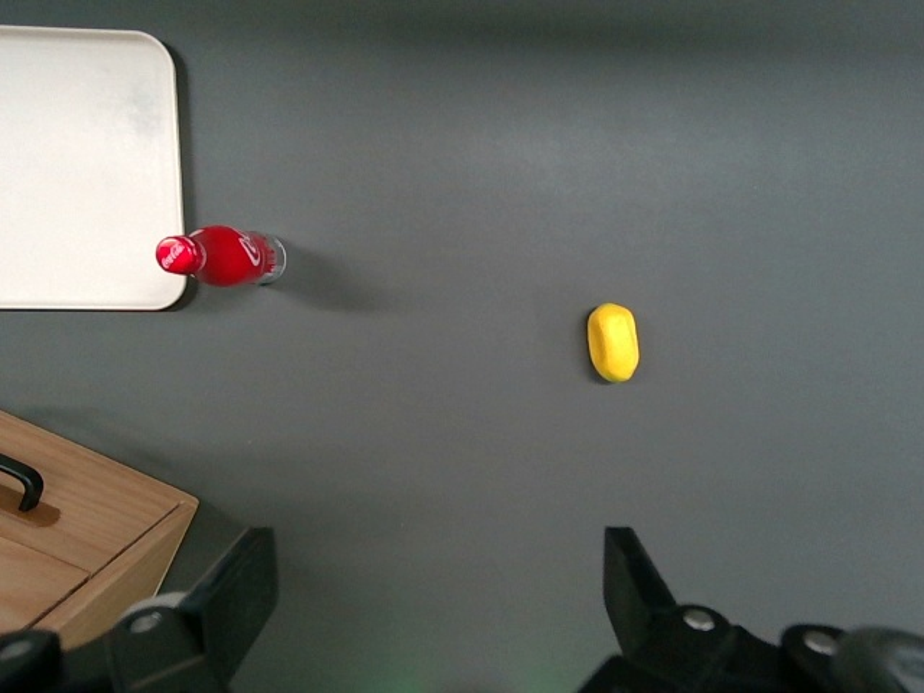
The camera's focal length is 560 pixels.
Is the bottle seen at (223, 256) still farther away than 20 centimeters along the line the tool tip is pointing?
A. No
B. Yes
B.
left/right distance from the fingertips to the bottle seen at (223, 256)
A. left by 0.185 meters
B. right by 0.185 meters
A.
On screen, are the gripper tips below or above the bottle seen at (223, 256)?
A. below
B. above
A.
